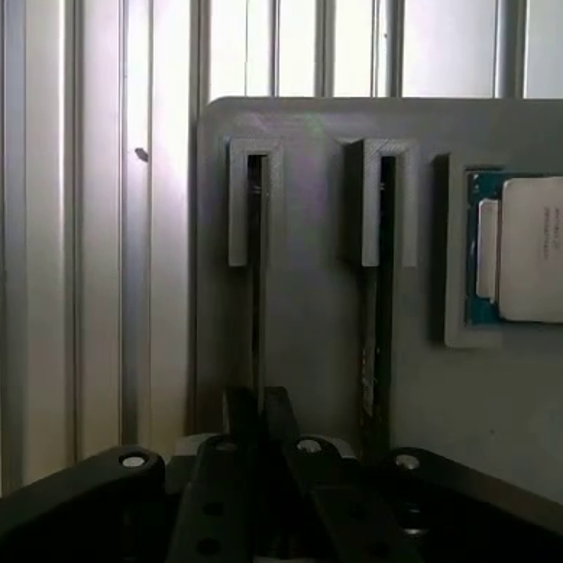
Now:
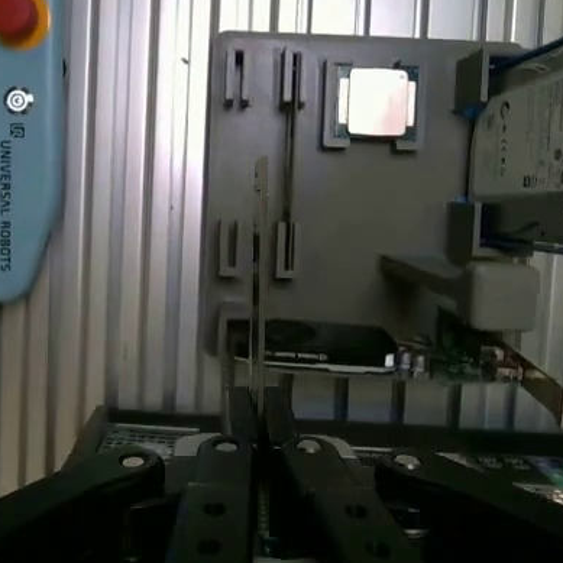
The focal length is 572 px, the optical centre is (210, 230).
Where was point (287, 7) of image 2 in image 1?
[351, 34]
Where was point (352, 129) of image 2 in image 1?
[508, 312]
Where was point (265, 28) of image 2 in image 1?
[306, 80]
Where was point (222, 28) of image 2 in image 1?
[216, 89]
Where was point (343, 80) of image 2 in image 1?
[487, 204]
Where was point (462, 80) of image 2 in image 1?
out of view
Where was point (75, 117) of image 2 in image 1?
out of view
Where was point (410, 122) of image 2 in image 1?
out of view
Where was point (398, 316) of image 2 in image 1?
out of view
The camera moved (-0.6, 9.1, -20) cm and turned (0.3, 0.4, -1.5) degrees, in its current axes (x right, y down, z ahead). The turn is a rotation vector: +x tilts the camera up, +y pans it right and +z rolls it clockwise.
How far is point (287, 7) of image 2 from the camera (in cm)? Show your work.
Match in image 1: (351, 34)
Lens distortion: small
Without the rotation = (351, 34) rotated by (-0.3, -0.4, 1.5) degrees = (352, 41)
Shift in x = 352 − 287 = 65 px
Pixels from centre = 352 − 210 = 142 px
Depth = (focal length × move right − pixels from centre × move ahead) / shift = (572 × (-0.6) − 142 × (-20)) / 65 = (-343.2 − (-2840)) / 65 = 2496.8 / 65 = 38.4 cm
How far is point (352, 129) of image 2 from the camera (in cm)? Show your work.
Match in image 1: (508, 312)
Lens distortion: small
Without the rotation = (508, 312) rotated by (-0.3, -0.4, 1.5) degrees = (501, 322)
Shift in y = 322 − 129 = 193 px
Pixels from centre = 322 − 230 = 92 px
Depth = (focal length × move down − pixels from centre × move ahead) / shift = (572 × 9.1 − 92 × (-20)) / 193 = (5205.2 − (-1840)) / 193 = 7045.2 / 193 = 36.5 cm
